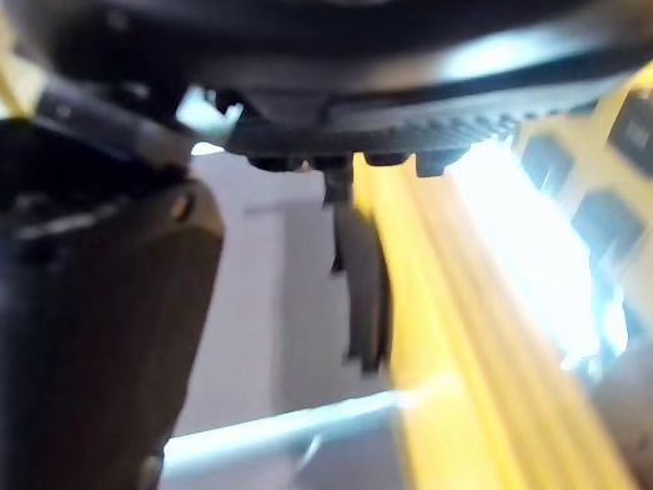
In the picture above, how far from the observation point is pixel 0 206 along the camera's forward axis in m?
0.043

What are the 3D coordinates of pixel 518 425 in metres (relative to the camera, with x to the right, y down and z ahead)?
(0.078, 0.073, 0.156)

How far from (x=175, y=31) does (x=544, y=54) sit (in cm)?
4.7

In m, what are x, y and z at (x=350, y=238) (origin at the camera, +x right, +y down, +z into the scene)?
(0.024, -0.006, 0.372)

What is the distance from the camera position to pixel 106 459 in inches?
2.20

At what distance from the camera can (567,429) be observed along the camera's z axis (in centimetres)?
14.7

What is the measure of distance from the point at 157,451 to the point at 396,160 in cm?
8.0

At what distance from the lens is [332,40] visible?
4.6cm

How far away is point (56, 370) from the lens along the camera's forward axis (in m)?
0.044

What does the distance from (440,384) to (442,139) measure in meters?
0.189

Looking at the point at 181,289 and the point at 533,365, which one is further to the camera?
the point at 533,365

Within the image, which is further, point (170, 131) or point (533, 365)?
point (533, 365)

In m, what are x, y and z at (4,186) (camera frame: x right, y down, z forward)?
(-0.039, -0.007, 0.045)

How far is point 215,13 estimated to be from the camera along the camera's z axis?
43mm

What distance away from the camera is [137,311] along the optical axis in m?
0.052

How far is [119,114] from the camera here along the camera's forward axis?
2.07 inches

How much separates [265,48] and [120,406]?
5.3 centimetres

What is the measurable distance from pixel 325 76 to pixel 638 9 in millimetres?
39

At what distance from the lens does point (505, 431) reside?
15.9 cm

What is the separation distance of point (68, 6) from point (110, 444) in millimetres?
58
